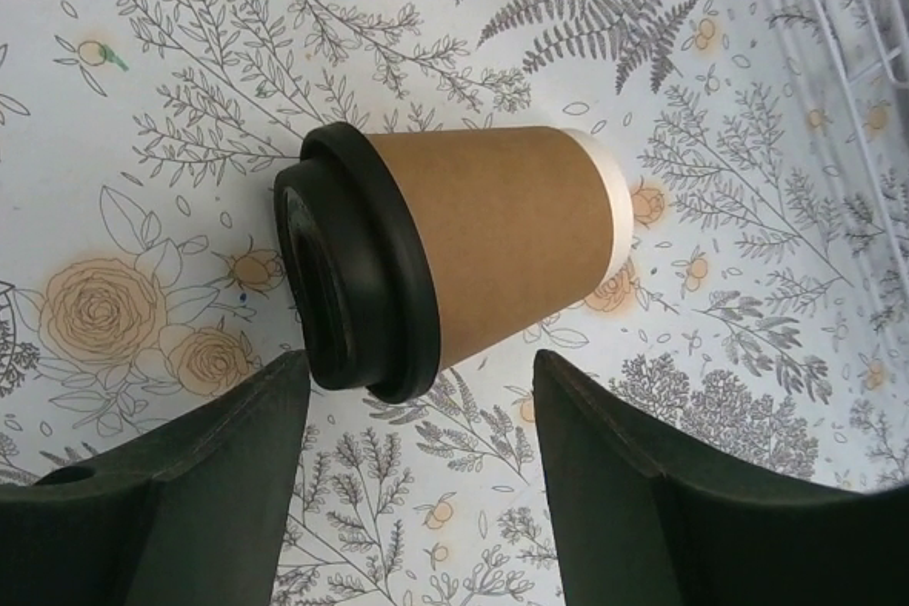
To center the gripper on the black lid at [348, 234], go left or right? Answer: Left
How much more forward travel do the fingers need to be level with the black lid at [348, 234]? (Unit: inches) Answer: 1.3 in
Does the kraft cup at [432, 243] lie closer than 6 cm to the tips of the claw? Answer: Yes
